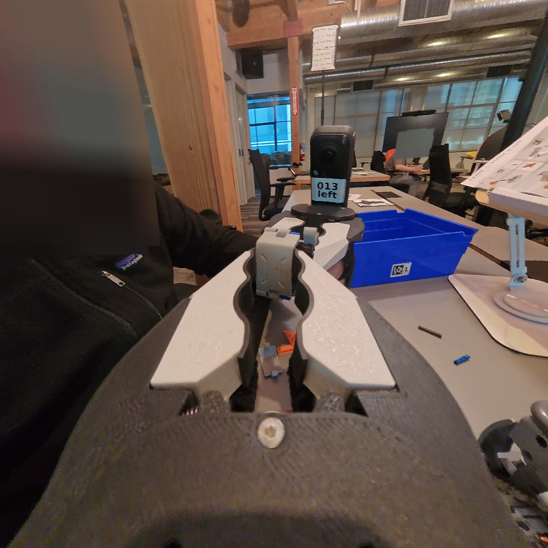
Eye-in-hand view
<question>whats closer to the camera the black jacket at pixel (89,296) or the black axle at pixel (429,331)
a. the black axle b. the black jacket</question>
<answer>b.</answer>
<question>From where this photo was taken, how far away is the white stand at pixel (518,201)?
a. 560 mm b. 336 mm c. 202 mm</question>
<answer>b.</answer>
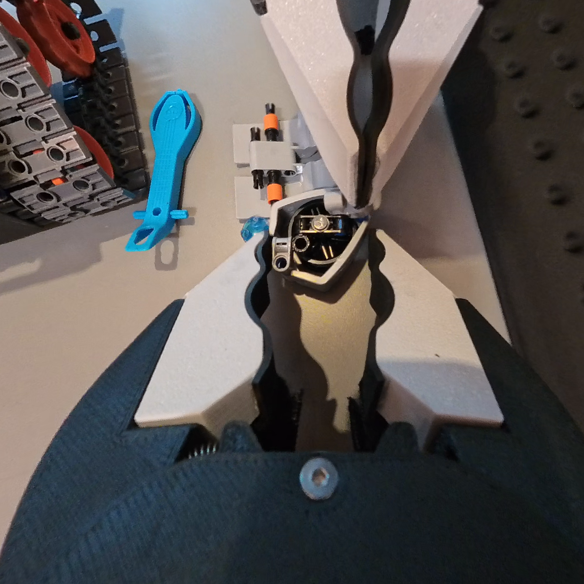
<question>whats closer to the camera the spot at pixel (432,412) or the spot at pixel (468,294)
a. the spot at pixel (432,412) b. the spot at pixel (468,294)</question>
<answer>a.</answer>
<question>From where this photo was taken, how far away is the spot at pixel (24,278)?
a. 50 mm b. 94 mm c. 177 mm d. 26 mm</question>
<answer>c.</answer>
